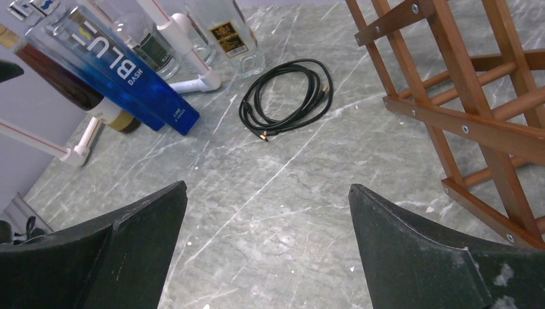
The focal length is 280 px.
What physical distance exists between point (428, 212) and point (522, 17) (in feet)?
1.12

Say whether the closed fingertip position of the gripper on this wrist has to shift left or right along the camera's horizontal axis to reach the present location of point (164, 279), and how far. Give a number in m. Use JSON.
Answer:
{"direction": "left", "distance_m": 0.042}

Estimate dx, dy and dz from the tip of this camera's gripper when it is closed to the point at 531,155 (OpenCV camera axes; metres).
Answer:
(0.161, -0.017, 0.020)

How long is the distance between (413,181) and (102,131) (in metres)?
0.75

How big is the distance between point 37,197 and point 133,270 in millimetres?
848

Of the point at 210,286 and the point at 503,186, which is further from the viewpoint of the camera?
the point at 210,286

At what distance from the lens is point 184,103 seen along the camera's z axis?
56.8 centimetres

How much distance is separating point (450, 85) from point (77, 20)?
0.54m

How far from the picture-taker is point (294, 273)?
37.6 centimetres

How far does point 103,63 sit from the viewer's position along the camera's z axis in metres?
0.43

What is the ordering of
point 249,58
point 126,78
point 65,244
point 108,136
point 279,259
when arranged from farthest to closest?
1. point 108,136
2. point 249,58
3. point 126,78
4. point 279,259
5. point 65,244

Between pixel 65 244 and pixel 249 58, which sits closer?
pixel 65 244

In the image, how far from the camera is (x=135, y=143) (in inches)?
25.82

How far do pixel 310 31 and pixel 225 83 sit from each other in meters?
0.22

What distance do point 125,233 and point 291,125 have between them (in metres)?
0.41

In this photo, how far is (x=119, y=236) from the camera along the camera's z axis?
0.09m

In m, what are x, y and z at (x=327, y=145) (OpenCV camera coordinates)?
(0.080, -0.013, 0.449)

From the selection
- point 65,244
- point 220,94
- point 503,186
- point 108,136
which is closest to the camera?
point 65,244

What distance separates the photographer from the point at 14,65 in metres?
0.35

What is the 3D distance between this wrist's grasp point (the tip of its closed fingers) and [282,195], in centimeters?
29.4

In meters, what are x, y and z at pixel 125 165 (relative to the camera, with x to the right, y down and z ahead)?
(-0.345, 0.028, 0.630)

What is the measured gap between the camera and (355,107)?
46.1cm

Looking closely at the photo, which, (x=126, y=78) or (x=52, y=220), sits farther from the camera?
(x=52, y=220)

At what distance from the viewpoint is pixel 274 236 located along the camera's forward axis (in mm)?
411

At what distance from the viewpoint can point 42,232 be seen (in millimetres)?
621

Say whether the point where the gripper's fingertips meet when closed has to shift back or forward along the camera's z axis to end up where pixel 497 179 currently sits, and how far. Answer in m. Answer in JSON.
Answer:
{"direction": "forward", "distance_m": 0.085}

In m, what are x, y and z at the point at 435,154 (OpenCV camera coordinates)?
(0.214, 0.002, 0.375)
